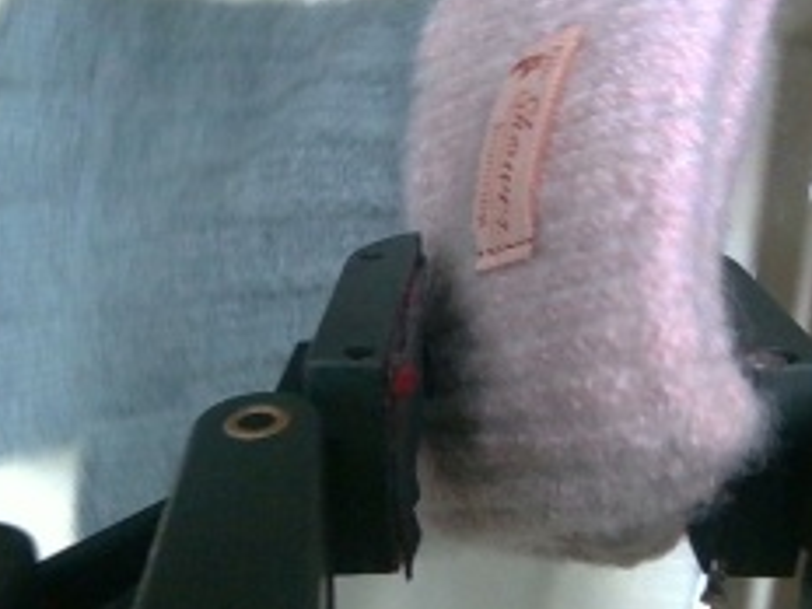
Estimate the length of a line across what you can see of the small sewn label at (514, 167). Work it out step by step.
Actual size: about 2.9 cm
Edges: (491, 267), (544, 38)
Size in the image = sqrt((544 - 491)^2 + (267 - 38)^2) = 235 px
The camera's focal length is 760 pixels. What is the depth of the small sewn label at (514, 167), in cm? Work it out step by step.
Distance from the camera = focal length * actual size / size in the image = 760 * 2.9 / 235 = 9.4 cm
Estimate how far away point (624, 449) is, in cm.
7.8
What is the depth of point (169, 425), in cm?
13.9
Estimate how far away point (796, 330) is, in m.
0.081
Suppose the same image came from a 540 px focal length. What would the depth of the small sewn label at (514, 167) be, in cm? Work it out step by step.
Distance from the camera = focal length * actual size / size in the image = 540 * 2.9 / 235 = 6.7 cm
